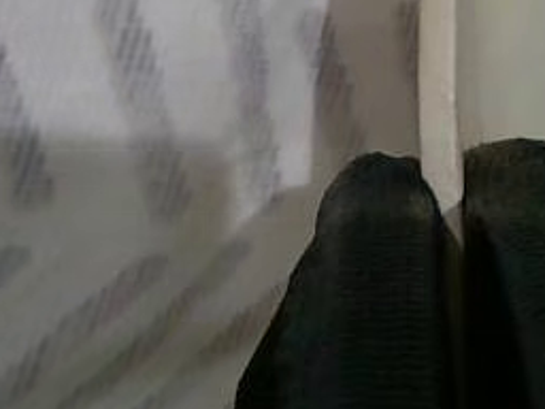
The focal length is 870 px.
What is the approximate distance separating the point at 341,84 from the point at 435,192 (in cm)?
3.8

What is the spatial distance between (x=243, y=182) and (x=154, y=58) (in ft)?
0.065

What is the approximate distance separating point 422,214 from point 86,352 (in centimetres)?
5.5

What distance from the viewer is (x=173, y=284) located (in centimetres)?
11.6

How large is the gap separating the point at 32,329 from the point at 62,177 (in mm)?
19

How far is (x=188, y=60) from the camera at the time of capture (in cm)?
11.2

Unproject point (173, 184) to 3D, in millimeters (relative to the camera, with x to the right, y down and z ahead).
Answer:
(-12, -3, 114)

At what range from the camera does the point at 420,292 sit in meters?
0.068

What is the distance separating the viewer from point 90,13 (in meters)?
0.108

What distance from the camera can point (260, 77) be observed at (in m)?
0.114

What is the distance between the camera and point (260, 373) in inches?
2.73

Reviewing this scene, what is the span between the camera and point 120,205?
112mm

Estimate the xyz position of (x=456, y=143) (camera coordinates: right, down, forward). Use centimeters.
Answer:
(1.9, -0.6, 8.7)

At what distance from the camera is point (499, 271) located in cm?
7.0

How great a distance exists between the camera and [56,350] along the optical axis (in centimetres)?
11.4

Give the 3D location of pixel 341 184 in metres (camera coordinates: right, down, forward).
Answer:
(0.007, -0.002, 0.087)
